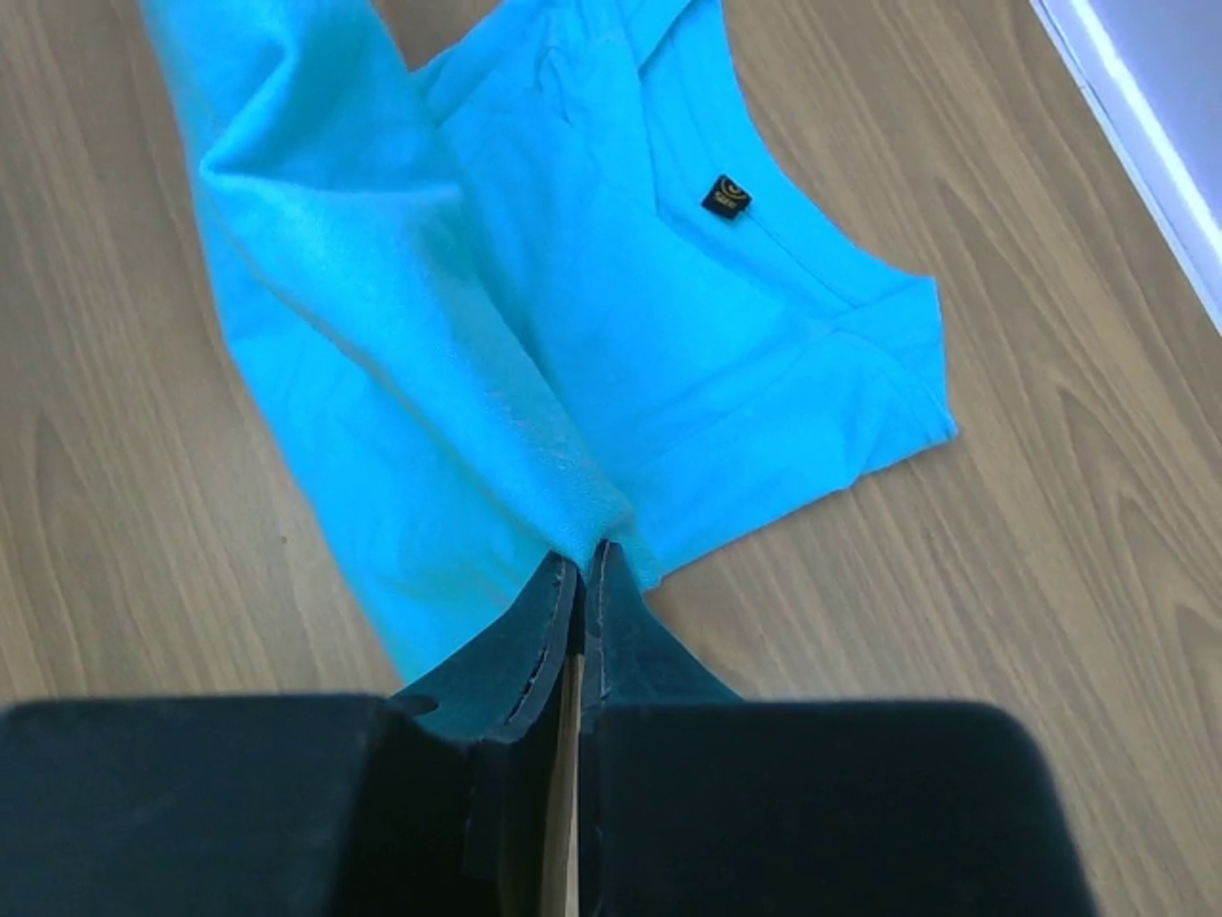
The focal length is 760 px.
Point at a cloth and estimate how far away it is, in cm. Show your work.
Location: (569, 344)
Endpoints: (241, 370), (747, 119)
Apparent span = √((747 - 241)² + (370 - 119)²) = 565 px
Physical span ≈ 23.3 cm
Distance = focal length × physical span / apparent span = 760 × 23.3 / 565 = 31.3 cm
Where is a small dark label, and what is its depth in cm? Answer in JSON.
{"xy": [728, 199], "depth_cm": 30.2}
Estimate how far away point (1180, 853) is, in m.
0.265
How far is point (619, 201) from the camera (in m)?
0.307
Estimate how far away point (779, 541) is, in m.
0.289
